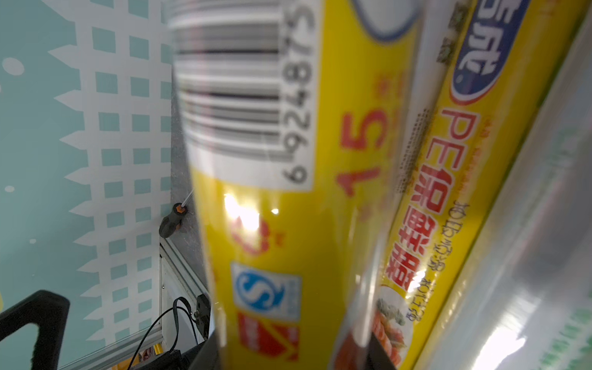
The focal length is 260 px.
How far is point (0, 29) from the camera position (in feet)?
1.10

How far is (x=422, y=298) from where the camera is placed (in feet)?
0.46

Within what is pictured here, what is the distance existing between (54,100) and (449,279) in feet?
1.80

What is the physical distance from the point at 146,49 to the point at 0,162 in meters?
0.27

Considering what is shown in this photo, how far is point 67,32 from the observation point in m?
0.38

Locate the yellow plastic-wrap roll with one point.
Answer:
(286, 248)

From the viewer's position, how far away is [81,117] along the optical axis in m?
0.42

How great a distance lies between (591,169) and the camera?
8.9cm

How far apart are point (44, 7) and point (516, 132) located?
0.55m

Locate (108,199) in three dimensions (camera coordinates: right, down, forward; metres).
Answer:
(-0.362, 0.026, 0.484)

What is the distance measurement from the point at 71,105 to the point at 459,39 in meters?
0.52

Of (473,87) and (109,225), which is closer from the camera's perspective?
(473,87)

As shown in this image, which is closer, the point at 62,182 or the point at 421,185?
the point at 421,185

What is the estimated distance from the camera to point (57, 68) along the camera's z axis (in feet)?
1.26

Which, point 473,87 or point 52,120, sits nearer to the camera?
point 473,87

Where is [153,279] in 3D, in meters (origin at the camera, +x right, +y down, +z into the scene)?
(-0.343, 0.211, 0.603)

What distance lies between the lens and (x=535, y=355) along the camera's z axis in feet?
0.35

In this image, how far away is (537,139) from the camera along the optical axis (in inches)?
3.93
